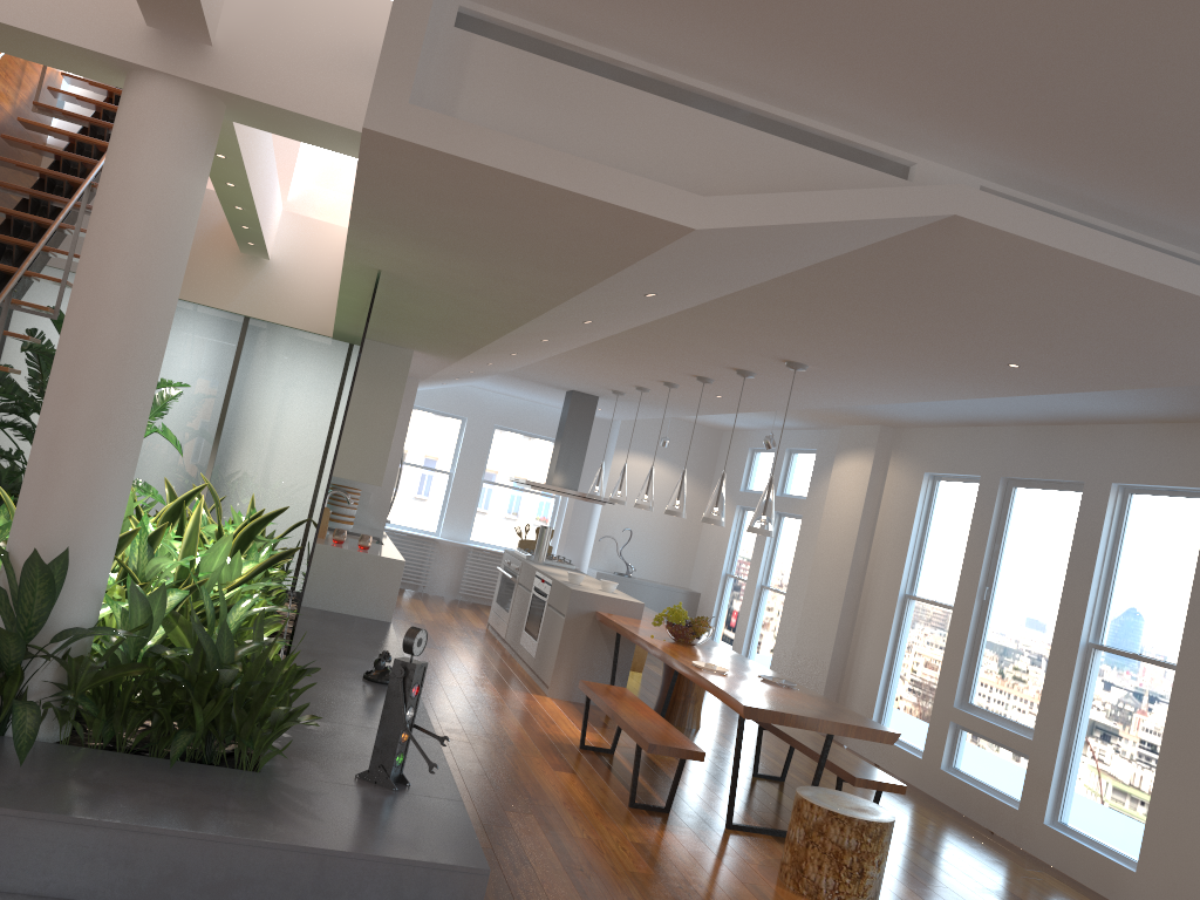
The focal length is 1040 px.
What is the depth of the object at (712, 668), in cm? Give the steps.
Edge pixels: (693, 661), (727, 671)
Actual size ≈ 21.1 cm
Apparent size = √((727 - 693)² + (671 - 661)²) = 35 px
Distance = focal length · actual size / apparent size = 1040 · 21.1 / 35 = 627.0 cm
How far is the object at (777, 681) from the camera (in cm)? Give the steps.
Edge pixels: (758, 676), (796, 687)
Actual size ≈ 23.2 cm
Apparent size = √((796 - 758)² + (687 - 676)²) = 40 px
Distance = focal length · actual size / apparent size = 1040 · 23.2 / 40 = 603.2 cm
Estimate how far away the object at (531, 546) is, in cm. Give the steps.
Edge pixels: (517, 546), (552, 550)
Actual size ≈ 37.0 cm
Apparent size = √((552 - 517)² + (550 - 546)²) = 35 px
Distance = focal length · actual size / apparent size = 1040 · 37.0 / 35 = 1099.4 cm
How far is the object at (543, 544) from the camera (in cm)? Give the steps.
Edge pixels: (546, 525), (540, 563)
Actual size ≈ 35.7 cm
Apparent size = √((546 - 540)² + (563 - 525)²) = 38 px
Distance = focal length · actual size / apparent size = 1040 · 35.7 / 38 = 977.1 cm
